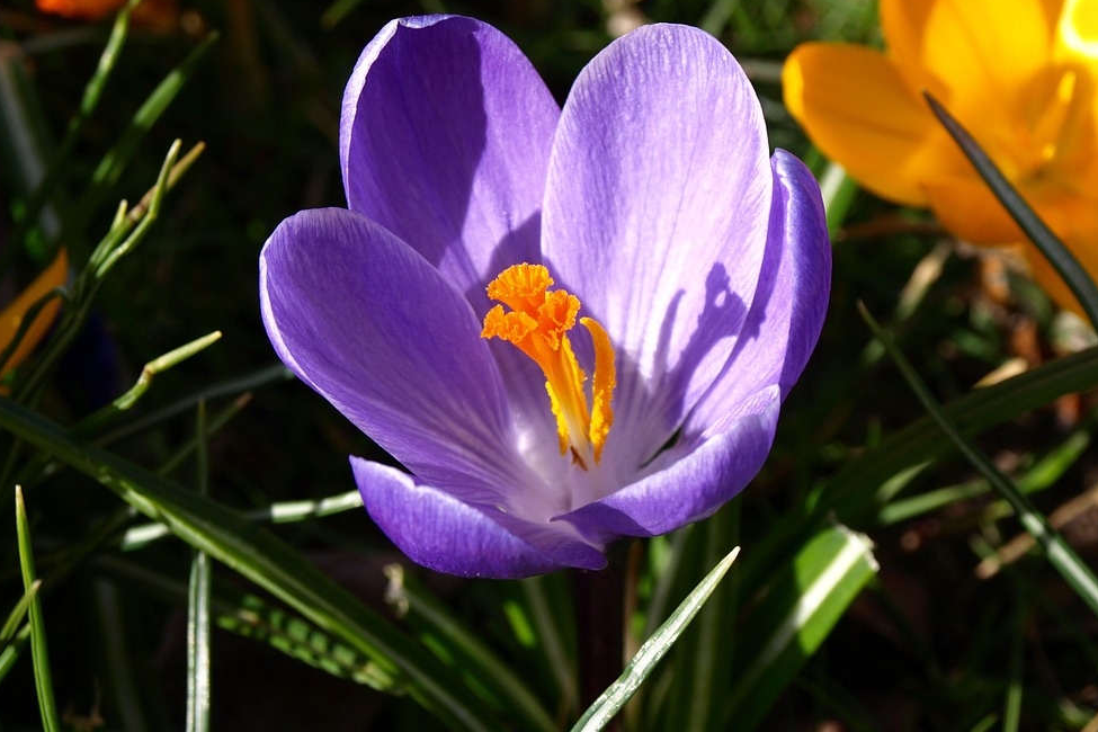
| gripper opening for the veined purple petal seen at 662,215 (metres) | 0.020 |
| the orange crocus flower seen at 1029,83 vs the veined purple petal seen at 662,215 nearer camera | veined purple petal |
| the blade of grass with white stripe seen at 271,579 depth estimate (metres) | 0.189 |
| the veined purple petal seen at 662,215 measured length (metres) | 0.039 |
